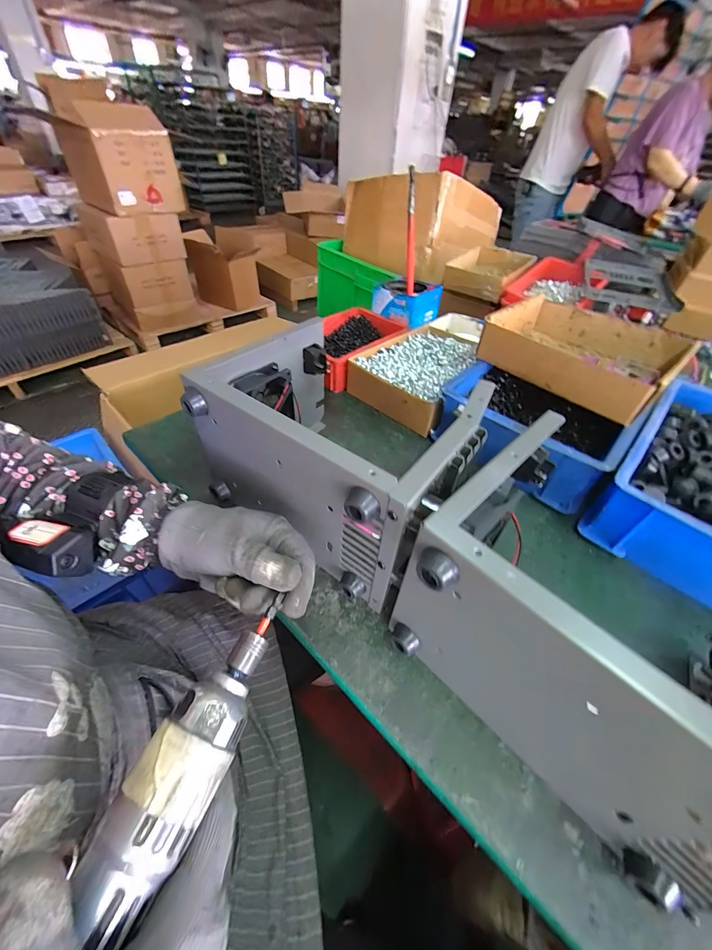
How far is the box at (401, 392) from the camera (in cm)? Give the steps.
Endpoints: (438, 319), (380, 413)
Physical size ≈ 17.8 cm
Size in the image = √((438 - 380)² + (413 - 319)²) = 110 px
Focal length ≈ 350 px
Depth = focal length × physical size / size in the image = 350 × 17.8 / 110 = 56.6 cm
